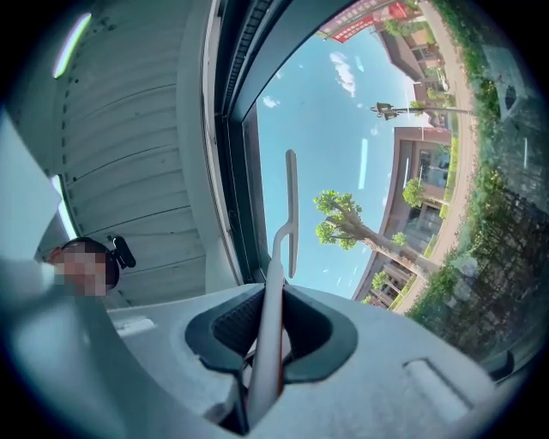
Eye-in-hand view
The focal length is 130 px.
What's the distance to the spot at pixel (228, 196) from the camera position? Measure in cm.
I'd say 49.6 centimeters.
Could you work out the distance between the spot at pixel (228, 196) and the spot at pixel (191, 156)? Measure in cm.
Close to 95.8 centimeters.
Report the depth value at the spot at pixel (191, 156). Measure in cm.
Its depth is about 103.3 centimeters.
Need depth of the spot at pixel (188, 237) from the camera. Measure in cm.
It's about 142.1 centimeters away.
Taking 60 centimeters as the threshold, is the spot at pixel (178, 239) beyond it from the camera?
yes
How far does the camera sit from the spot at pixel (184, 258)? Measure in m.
Roughly 1.481 meters.
